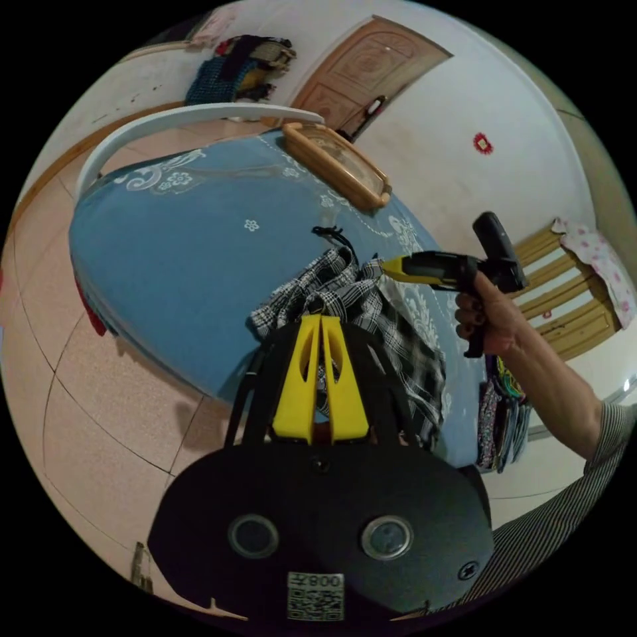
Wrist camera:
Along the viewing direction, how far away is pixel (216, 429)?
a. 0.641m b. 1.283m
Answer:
a
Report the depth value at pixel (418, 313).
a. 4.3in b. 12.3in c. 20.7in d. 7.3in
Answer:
c
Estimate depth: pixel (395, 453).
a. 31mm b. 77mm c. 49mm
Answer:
c
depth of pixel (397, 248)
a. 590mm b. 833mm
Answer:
a
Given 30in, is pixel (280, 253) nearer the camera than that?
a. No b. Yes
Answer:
b
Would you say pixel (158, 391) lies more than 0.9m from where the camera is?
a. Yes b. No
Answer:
b
